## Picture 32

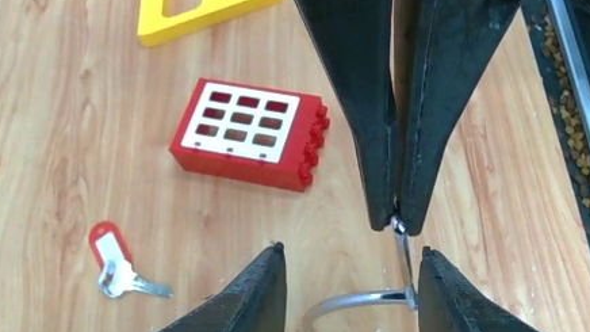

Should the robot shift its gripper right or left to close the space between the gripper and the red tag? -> left
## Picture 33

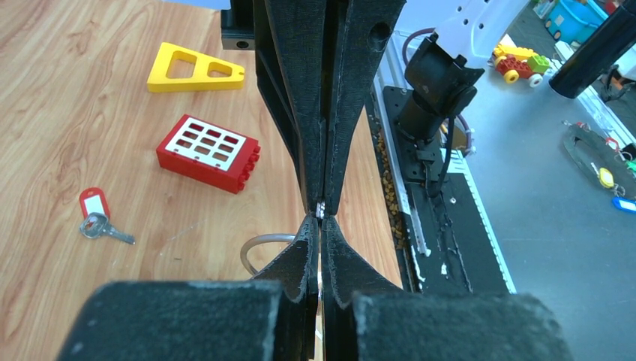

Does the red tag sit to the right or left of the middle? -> left
